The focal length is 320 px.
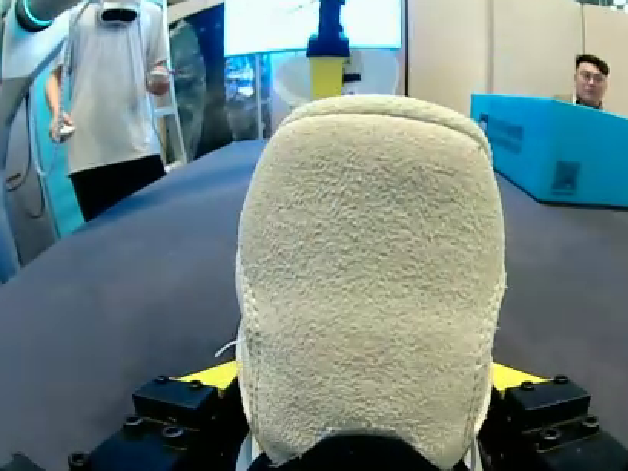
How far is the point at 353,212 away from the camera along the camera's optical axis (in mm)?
69

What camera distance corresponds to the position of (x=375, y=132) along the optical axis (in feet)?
0.225

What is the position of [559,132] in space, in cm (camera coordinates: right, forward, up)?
(30.4, 30.6, 13.6)

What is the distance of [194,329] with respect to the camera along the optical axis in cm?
18.7

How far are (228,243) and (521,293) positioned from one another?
252 mm

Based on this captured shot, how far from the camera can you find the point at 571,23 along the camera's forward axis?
4.616 ft

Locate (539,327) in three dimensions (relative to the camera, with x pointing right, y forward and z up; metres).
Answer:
(0.134, 0.154, -0.056)

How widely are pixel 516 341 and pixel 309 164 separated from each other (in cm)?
15.7

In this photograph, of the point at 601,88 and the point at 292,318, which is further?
the point at 601,88

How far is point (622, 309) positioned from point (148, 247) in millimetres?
422

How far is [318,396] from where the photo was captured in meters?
0.065

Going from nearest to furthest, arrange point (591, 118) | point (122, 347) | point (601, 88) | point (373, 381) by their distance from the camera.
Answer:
point (373, 381)
point (122, 347)
point (591, 118)
point (601, 88)

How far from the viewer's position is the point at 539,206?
0.338 meters

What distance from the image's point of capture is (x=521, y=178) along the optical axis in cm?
40.1

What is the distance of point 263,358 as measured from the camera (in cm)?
7.3

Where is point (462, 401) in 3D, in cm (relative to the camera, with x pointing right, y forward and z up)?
(3.4, 6.2, -3.9)

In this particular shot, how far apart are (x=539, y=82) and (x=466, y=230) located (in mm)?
2475

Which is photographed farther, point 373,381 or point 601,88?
point 601,88

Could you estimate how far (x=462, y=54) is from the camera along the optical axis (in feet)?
5.537

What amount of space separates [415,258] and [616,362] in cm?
16.8

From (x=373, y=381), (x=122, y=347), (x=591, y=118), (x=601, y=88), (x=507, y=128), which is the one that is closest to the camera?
(x=373, y=381)

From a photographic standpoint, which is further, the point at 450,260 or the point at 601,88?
the point at 601,88

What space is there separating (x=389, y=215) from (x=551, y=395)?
6.8cm
